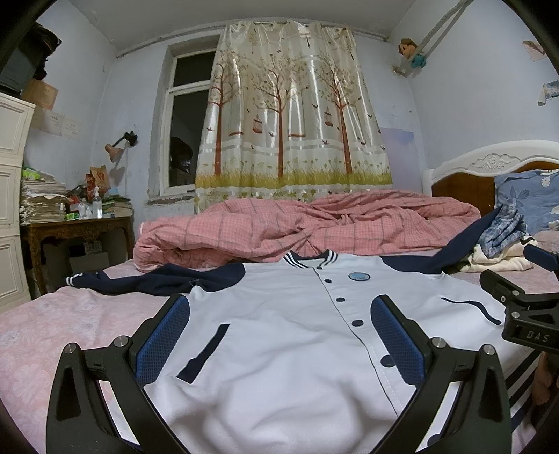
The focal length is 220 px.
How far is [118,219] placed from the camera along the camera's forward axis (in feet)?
3.875

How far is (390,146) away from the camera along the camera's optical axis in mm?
1439

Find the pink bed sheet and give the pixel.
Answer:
(52, 335)

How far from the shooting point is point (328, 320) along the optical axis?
30.7cm

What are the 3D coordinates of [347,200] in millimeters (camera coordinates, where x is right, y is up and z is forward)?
(337, 156, 992)

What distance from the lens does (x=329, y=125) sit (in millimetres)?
1285

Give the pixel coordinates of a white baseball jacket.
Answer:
(280, 332)

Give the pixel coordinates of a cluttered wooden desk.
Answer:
(77, 227)

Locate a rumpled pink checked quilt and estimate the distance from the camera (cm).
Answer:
(297, 227), 86.3 cm

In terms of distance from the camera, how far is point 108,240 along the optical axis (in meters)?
1.269

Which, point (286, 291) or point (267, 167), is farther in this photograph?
point (267, 167)

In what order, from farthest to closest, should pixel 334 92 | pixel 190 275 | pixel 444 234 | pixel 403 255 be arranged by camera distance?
pixel 334 92 > pixel 444 234 > pixel 403 255 > pixel 190 275

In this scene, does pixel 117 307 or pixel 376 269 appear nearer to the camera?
pixel 117 307

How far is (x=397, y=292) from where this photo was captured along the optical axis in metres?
0.384

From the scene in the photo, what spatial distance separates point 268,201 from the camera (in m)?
1.005

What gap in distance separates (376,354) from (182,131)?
1897mm

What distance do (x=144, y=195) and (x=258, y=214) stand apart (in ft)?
3.624

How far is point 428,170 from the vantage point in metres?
1.407

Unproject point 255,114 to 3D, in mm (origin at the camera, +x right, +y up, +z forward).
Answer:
(-159, 840, 1346)

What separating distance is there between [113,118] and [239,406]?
2.177m

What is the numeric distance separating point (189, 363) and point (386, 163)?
1.592 m
